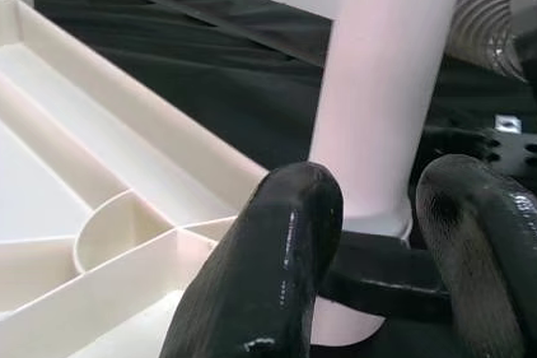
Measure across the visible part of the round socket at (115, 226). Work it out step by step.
Physical size ≈ 3.1 cm
Edges: (75, 247), (150, 209)
Size in pixels = sqrt((150 - 75)^2 + (247 - 209)^2) = 84 px
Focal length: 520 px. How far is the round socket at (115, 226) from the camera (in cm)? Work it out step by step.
Depth = focal length * physical size / size in pixels = 520 * 3.1 / 84 = 19.2 cm
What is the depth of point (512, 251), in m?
0.066
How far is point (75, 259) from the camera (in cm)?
17.8
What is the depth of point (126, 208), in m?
0.204
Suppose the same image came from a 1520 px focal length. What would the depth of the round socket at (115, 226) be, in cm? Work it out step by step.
Depth = focal length * physical size / size in pixels = 1520 * 3.1 / 84 = 56.1 cm
